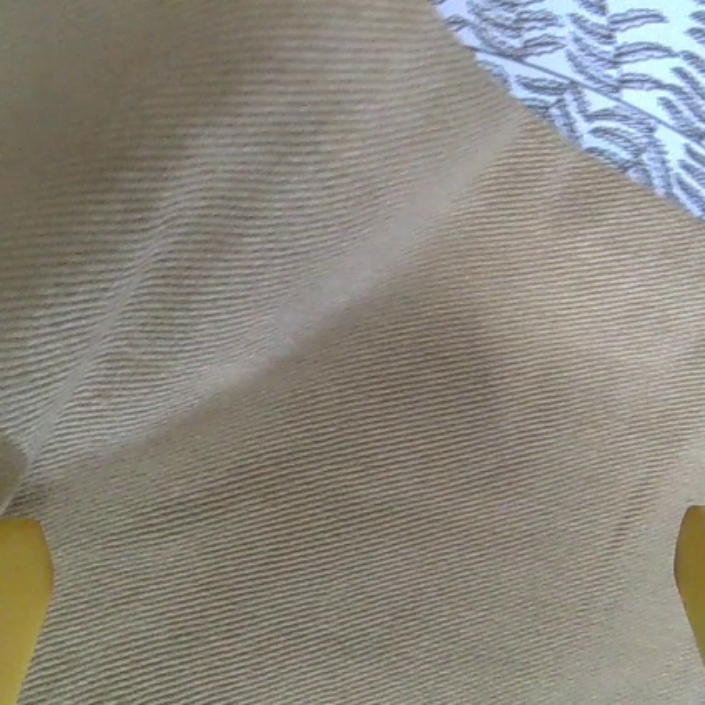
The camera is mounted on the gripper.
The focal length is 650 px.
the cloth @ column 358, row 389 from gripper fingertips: 4.0 centimeters
